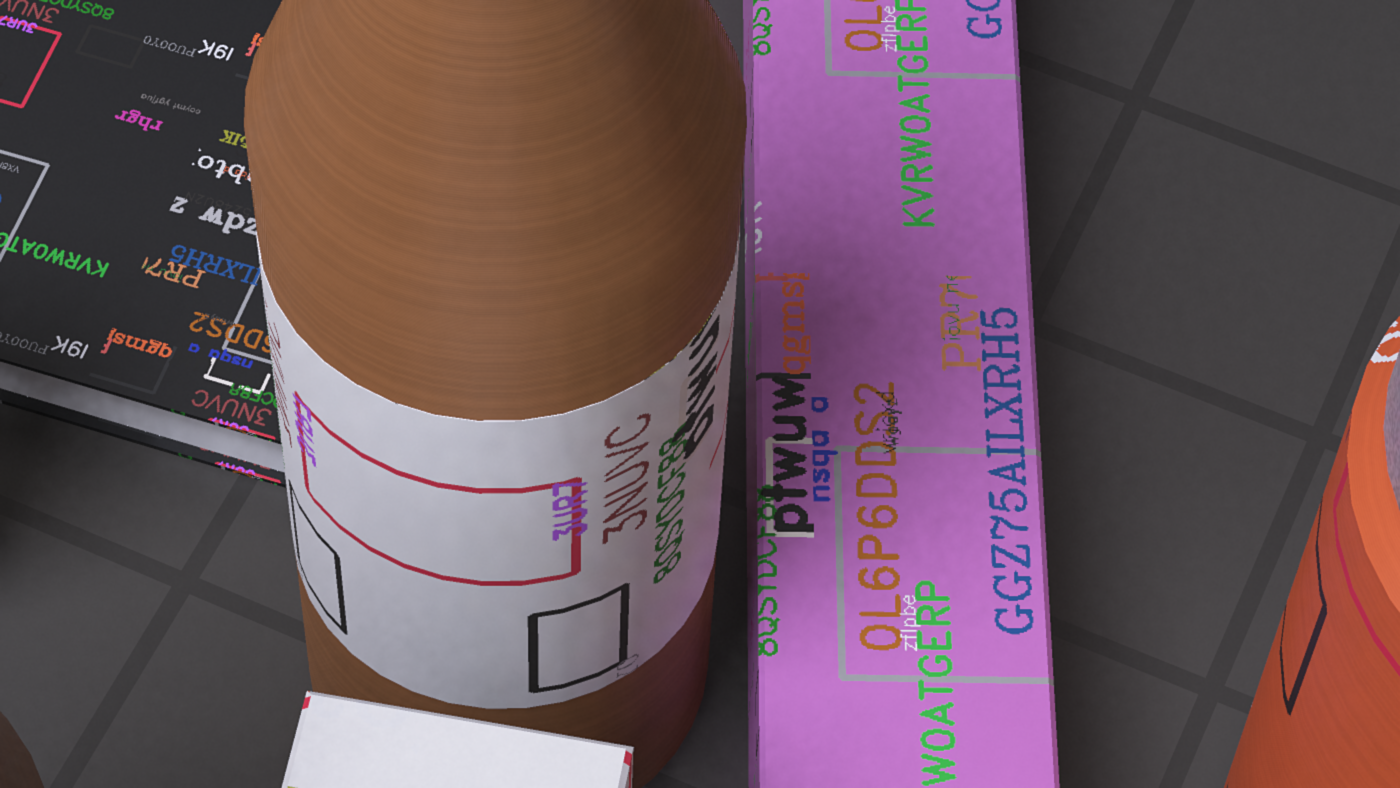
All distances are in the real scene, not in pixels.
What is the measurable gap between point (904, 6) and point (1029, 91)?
0.043 metres

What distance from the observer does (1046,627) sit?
20.91 inches

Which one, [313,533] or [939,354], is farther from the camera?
[939,354]

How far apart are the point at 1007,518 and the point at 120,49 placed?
169 millimetres

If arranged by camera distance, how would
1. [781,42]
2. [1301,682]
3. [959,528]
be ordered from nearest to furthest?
[1301,682] → [959,528] → [781,42]

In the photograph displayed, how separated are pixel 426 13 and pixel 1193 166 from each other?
0.776ft

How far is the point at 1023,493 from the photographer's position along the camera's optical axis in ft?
1.780

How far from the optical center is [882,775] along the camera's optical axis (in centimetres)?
51.8

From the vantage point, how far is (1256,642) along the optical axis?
0.570m

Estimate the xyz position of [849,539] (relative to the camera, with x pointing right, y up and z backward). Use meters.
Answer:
(0.021, -0.021, -0.537)

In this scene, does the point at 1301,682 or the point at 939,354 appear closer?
the point at 1301,682

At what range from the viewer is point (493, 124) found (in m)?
0.416

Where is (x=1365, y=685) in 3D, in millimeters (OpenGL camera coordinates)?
(82, -36, -461)

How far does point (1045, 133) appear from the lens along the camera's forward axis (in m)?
0.620

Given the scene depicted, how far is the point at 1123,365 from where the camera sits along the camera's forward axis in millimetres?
596

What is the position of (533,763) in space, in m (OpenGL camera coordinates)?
(-0.020, -0.045, -0.454)

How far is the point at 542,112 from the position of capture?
41.6cm

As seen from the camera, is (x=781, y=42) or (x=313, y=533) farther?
(x=781, y=42)

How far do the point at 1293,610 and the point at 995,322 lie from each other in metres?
0.086

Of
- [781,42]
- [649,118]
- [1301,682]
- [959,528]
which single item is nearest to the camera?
[649,118]

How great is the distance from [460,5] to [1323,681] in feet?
0.483

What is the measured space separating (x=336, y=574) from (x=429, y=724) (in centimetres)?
5.1

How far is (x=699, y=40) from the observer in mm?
433
